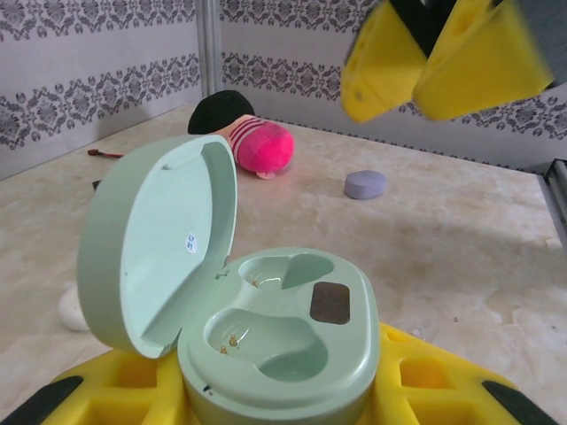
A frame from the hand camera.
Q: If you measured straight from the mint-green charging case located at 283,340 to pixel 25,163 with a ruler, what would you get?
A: 58 cm
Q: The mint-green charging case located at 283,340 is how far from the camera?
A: 7 cm
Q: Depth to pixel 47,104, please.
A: 51 cm
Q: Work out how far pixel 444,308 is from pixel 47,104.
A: 59 cm
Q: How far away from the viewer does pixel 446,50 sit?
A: 12 cm
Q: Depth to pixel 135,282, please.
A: 7 cm
